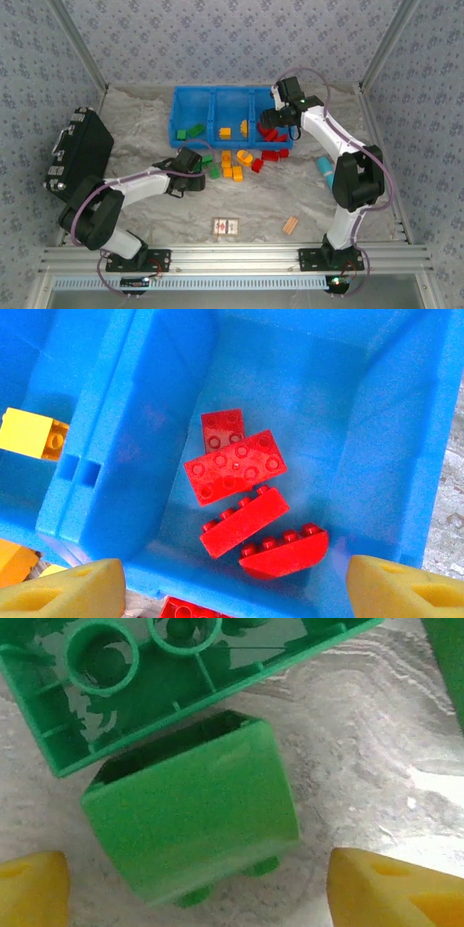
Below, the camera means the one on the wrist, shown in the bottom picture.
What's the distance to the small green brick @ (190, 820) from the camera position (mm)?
That's 69 millimeters.

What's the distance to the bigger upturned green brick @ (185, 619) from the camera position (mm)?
That's 94 millimeters.

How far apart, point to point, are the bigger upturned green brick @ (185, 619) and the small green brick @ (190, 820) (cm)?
I'd say 4.5 centimeters.

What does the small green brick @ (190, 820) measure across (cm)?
Maybe 3.1 centimeters.

